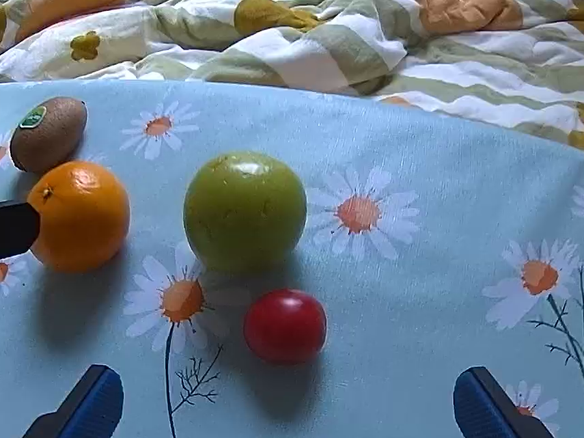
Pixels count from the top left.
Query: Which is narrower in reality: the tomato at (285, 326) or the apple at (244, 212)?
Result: the tomato
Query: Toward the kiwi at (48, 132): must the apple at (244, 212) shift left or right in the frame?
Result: left
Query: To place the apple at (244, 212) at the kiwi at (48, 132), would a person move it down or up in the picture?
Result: up
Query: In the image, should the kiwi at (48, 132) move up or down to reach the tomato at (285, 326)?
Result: down
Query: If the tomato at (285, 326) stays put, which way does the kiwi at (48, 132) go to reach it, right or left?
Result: right
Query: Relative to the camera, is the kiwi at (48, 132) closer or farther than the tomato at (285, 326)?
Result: farther
